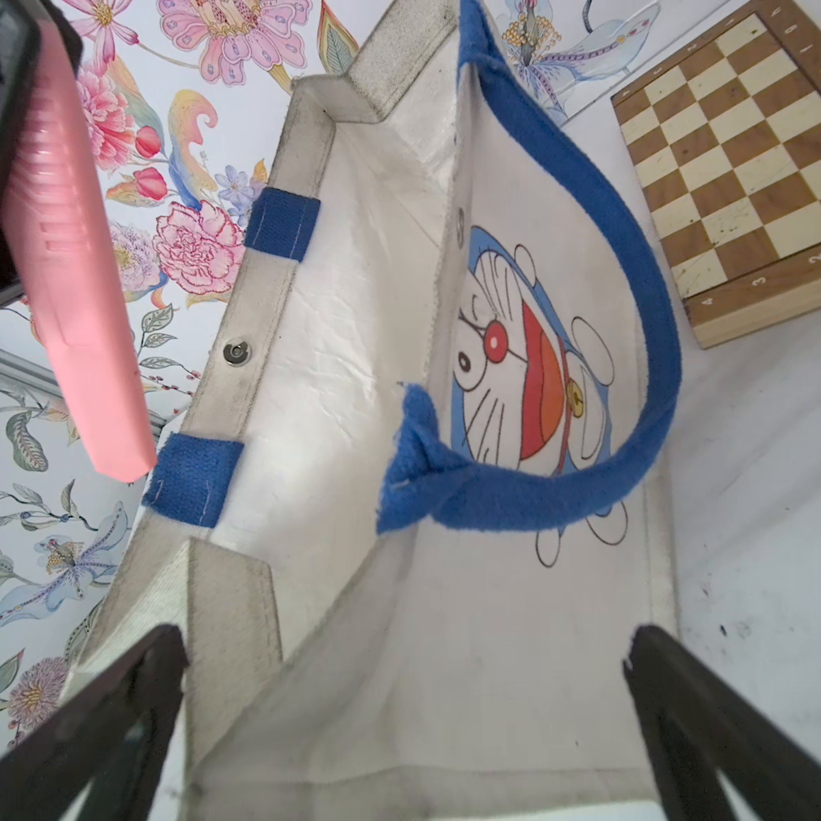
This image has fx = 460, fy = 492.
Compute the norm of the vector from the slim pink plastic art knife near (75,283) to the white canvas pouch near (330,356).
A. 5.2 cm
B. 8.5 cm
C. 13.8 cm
C
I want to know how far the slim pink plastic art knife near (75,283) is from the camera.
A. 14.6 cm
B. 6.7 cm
A
